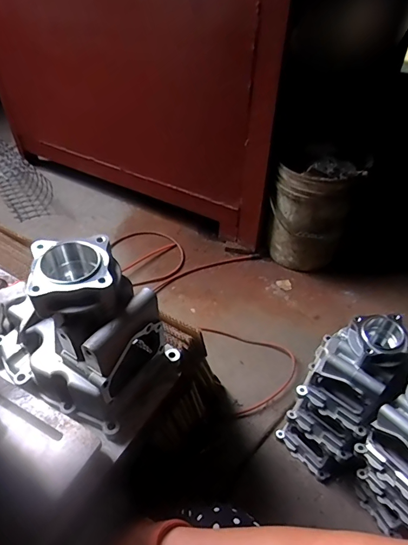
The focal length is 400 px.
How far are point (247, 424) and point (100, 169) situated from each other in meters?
1.260

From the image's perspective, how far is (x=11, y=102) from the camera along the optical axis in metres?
1.767

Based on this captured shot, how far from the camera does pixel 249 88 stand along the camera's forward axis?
118.7 centimetres

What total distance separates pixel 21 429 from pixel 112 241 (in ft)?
3.885

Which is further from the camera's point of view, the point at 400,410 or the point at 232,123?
the point at 232,123

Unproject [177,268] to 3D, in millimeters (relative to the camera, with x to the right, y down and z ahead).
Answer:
(-103, -9, 1533)

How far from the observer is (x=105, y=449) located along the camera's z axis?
0.476m

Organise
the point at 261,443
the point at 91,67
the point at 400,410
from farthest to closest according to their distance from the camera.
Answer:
the point at 91,67 > the point at 261,443 > the point at 400,410

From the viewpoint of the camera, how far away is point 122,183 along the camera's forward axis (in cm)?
175.3

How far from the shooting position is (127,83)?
1.467 metres

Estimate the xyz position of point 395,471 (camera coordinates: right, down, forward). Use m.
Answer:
(0.353, 0.367, 0.718)

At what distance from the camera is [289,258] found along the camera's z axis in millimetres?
1529

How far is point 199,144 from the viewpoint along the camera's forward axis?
4.747ft

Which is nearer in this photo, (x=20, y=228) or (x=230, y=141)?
(x=230, y=141)

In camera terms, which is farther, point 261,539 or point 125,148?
point 125,148

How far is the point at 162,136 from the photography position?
4.959 feet

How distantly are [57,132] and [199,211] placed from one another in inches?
28.83

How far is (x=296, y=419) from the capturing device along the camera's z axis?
907mm

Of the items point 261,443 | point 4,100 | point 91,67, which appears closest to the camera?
point 261,443

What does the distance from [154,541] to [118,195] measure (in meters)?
1.593

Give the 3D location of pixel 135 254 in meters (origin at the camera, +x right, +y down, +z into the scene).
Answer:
(-0.280, -0.069, 1.600)

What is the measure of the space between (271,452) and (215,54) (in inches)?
44.00

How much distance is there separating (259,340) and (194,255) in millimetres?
467
